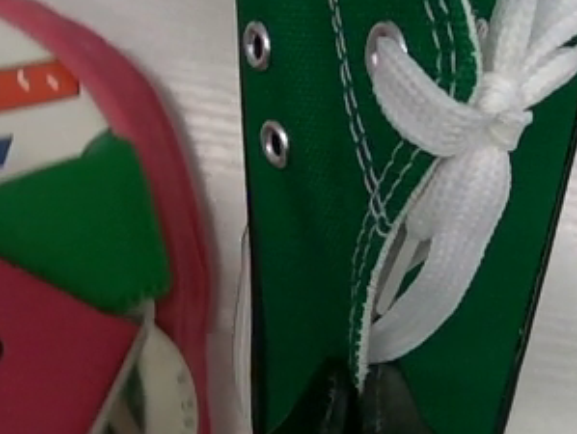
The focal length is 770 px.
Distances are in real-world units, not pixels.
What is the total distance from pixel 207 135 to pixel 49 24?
57 millimetres

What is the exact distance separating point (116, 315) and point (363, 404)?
0.108m

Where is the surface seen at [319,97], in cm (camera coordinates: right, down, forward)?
(0.5, -2.0, 12.8)

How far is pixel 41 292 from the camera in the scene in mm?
189

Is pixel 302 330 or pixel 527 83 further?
pixel 302 330

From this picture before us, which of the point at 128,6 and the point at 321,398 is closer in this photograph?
the point at 321,398

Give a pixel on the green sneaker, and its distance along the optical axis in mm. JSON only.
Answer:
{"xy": [300, 41], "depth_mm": 130}

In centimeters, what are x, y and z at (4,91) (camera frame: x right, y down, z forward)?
(-7.7, -3.4, 22.5)

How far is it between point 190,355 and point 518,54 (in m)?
0.161

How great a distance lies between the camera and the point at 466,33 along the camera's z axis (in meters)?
0.101

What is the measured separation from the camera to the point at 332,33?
0.405ft

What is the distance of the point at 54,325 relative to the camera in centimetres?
18.8

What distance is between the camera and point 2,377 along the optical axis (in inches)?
7.04

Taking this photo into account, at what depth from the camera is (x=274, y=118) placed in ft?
0.457

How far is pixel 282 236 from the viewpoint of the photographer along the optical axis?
0.472ft

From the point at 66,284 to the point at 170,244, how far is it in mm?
37

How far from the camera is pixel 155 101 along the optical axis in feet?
0.802

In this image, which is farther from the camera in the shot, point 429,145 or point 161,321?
point 161,321
